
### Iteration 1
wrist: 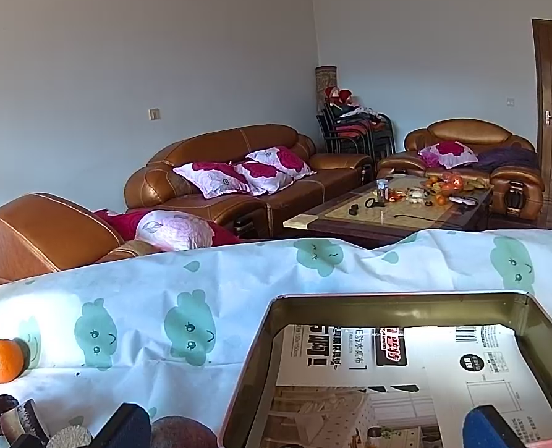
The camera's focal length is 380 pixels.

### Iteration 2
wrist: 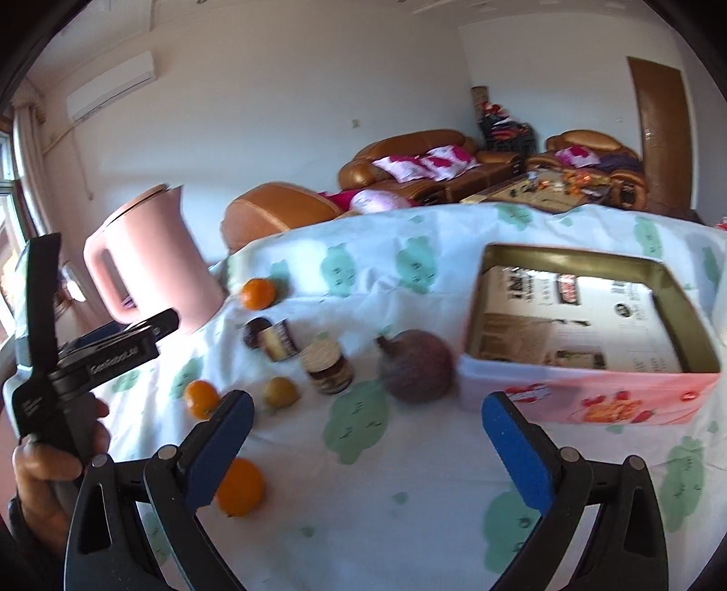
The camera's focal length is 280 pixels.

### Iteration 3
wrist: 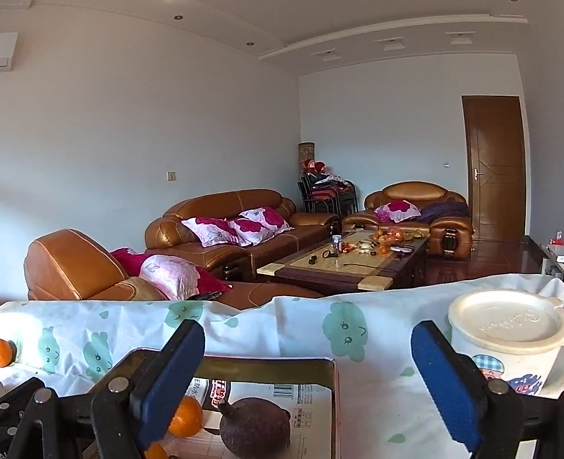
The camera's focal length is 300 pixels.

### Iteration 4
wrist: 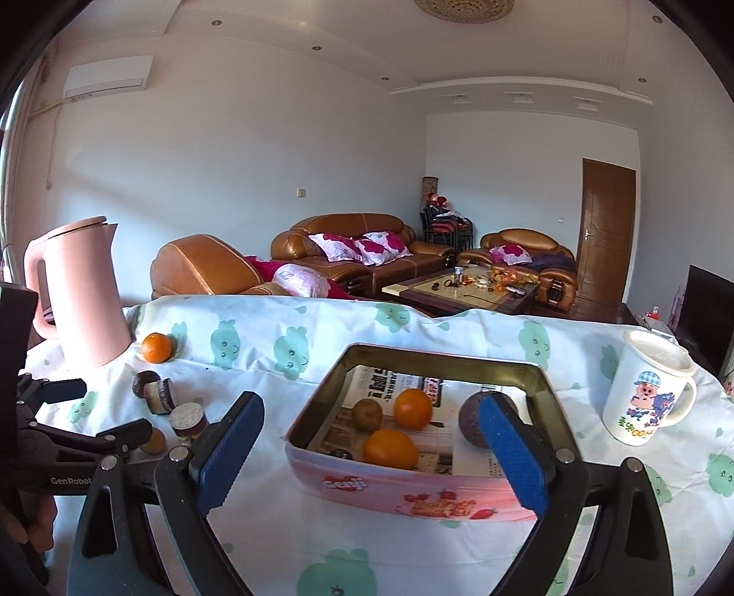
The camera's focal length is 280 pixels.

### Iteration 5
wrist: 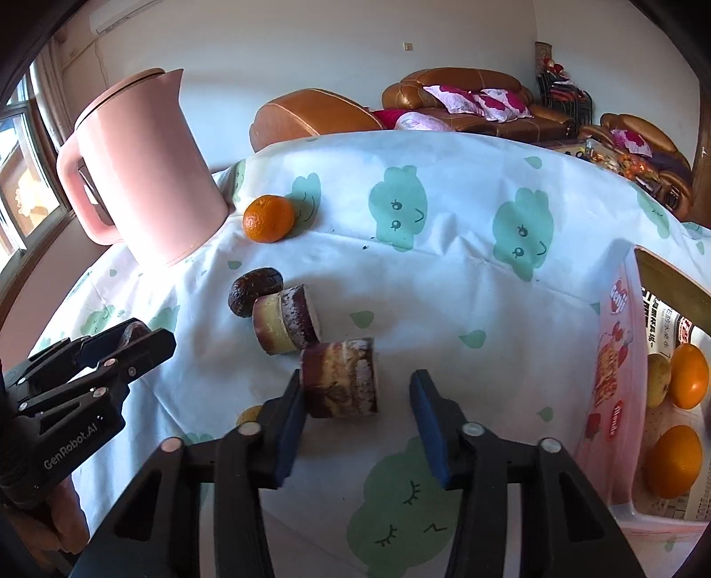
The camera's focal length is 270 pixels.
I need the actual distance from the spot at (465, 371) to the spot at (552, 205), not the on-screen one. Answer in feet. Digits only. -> 0.4
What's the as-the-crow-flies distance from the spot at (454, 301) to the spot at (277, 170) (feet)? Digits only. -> 0.7
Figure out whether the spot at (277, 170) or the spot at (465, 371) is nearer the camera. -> spot at (465, 371)
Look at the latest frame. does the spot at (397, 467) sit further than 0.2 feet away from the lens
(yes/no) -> Yes.
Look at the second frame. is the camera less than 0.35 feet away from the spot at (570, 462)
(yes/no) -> Yes.
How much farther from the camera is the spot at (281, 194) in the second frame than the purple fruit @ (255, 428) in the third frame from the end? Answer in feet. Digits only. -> 3.4
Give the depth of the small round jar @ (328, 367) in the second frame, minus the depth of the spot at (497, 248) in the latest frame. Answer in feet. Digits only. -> 0.1
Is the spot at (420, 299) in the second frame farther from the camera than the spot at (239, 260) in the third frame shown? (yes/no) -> No.
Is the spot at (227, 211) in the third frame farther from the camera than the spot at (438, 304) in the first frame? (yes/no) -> Yes.
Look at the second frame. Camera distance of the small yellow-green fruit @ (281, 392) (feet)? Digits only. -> 0.6
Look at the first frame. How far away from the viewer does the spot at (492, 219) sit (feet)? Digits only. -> 9.5
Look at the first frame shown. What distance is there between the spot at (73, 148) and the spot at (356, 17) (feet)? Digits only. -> 11.8
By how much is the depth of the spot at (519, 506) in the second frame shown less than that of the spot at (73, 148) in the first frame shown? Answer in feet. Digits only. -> 7.2
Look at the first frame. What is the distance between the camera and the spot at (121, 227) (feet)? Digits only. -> 4.7
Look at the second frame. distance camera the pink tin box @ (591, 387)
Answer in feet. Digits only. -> 0.4
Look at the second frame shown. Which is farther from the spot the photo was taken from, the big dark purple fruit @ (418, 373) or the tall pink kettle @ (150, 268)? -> tall pink kettle
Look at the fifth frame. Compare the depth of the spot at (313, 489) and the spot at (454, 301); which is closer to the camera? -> spot at (313, 489)
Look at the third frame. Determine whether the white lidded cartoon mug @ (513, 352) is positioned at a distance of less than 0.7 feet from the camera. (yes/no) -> Yes.
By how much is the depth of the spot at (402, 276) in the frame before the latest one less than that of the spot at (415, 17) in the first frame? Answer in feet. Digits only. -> 3.6
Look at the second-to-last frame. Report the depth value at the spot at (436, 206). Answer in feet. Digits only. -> 13.3
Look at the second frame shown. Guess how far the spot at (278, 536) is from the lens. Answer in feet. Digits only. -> 0.4
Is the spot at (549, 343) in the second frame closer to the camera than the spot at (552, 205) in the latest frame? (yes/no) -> No.
